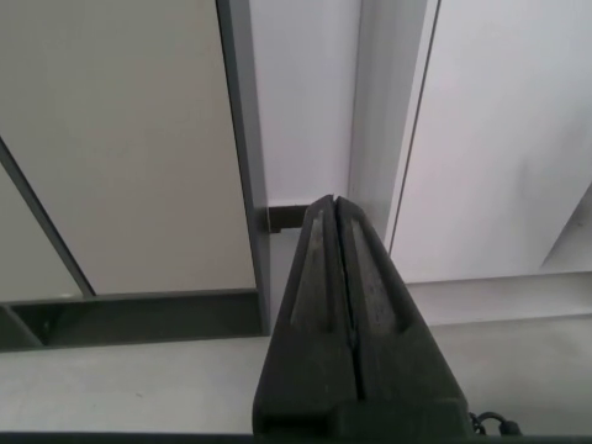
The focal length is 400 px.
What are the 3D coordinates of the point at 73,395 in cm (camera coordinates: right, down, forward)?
(-25.5, 19.8, 46.0)

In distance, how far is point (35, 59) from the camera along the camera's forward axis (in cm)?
26.8

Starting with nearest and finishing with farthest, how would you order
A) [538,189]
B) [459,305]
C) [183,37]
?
[183,37] → [538,189] → [459,305]

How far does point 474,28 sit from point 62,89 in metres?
0.28

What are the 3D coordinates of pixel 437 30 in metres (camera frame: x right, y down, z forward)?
(0.091, -0.123, 0.259)

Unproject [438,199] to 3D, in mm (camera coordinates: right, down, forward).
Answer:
(127, -20, 360)

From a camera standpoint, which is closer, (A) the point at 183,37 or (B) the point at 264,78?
(A) the point at 183,37

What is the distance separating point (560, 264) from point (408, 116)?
299 millimetres

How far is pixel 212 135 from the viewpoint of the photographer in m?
0.30

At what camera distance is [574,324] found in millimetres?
514

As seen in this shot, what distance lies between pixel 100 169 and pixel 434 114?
10.36 inches

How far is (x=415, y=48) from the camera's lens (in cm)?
27.4

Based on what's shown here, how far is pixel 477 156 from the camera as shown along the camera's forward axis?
0.33 m

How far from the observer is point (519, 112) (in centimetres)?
30.5

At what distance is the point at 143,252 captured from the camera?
1.268ft

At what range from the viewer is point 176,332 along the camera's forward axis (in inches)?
19.55

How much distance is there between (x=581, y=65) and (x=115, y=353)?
0.55m

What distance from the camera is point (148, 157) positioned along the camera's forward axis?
318 millimetres

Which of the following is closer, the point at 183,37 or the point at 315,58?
the point at 183,37

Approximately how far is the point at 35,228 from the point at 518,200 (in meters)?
0.44

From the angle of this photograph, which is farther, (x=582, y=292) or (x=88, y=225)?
(x=582, y=292)

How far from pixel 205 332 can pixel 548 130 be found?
1.361 feet

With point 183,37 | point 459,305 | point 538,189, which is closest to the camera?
point 183,37
